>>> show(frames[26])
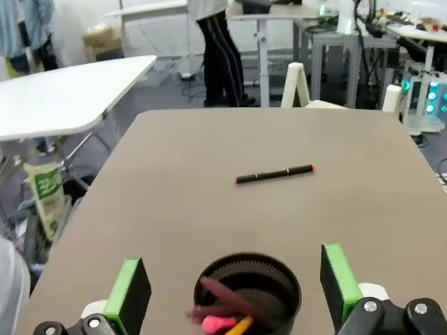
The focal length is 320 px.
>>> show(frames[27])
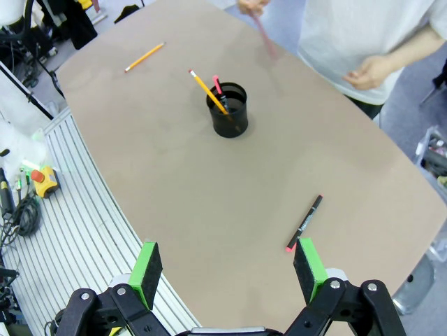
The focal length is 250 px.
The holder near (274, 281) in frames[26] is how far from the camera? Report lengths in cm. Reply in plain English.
That's 26.2 cm.
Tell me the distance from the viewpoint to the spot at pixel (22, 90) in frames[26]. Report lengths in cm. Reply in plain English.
105.3 cm from the camera.
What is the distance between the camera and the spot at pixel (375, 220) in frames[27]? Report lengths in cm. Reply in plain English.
It's about 47.2 cm away.
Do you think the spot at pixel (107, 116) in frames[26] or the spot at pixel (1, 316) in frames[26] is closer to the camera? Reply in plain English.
The spot at pixel (1, 316) in frames[26] is the nearer one.
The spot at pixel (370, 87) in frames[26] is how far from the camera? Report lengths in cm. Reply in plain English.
I'd estimate 235.5 cm.
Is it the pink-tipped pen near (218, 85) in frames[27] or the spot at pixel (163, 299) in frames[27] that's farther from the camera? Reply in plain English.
The spot at pixel (163, 299) in frames[27] sits farther back.
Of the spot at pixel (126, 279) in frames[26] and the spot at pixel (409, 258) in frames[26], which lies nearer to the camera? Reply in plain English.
The spot at pixel (126, 279) in frames[26], it seems.
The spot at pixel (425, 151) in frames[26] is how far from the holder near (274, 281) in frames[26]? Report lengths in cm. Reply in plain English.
It comes to 236.7 cm.
